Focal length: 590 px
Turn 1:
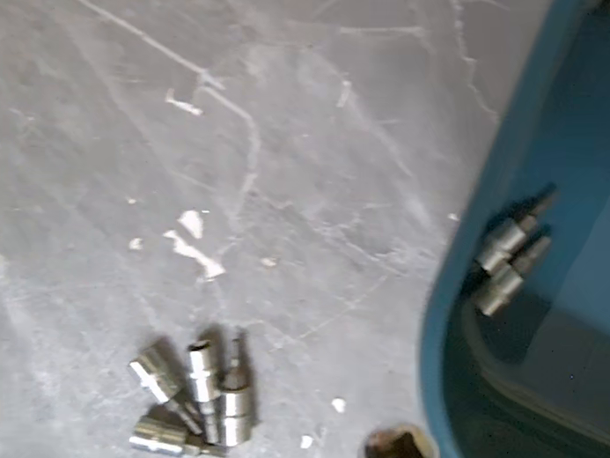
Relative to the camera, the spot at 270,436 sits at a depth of 22.9 cm.
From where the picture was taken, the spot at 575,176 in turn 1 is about 19.7 cm away.
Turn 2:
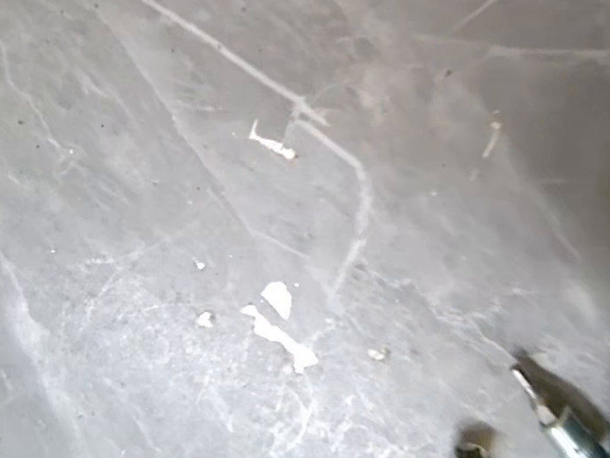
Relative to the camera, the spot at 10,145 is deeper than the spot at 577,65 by 3.4 cm.
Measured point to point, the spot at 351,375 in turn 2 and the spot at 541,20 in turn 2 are 10.0 cm apart.
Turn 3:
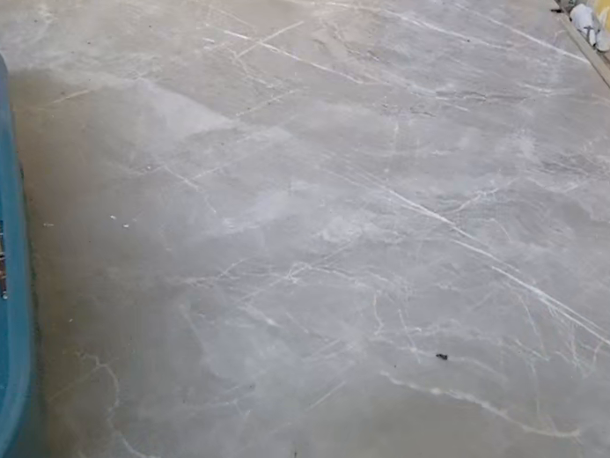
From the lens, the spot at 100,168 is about 33.3 cm away.
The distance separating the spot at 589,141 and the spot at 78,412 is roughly 30.8 cm.
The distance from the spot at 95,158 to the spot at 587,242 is 26.8 cm.
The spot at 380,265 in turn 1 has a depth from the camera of 21.5 cm.
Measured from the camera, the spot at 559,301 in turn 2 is 15.1 cm away.
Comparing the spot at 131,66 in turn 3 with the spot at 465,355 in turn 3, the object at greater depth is the spot at 131,66 in turn 3.
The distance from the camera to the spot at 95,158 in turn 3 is 33.9 cm.
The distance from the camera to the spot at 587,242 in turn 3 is 29.9 cm.
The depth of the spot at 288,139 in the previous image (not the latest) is 15.6 cm.
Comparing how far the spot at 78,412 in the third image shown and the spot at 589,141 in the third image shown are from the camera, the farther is the spot at 589,141 in the third image shown.
